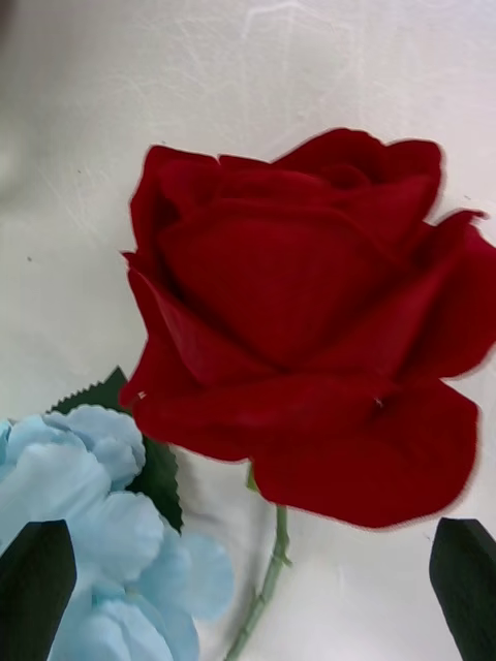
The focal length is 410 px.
From the viewpoint of this shot, is the blue flower at (115, 515) under 8 inches away? Write 1 for yes and 0 for no.

1

Say the depth of the point at (211, 525). I need it in inches.

7.2 inches.

Length of the straight line joining the point at (216, 135) and the blue flower at (115, 515) (inches)?

5.3 inches.

Estimate how far from the lens the point at (237, 494) is. I need it in inches.

6.8 inches.

How far apart are the point at (250, 159) and the point at (189, 37) in real space, point to point (inches)?

1.5 inches.

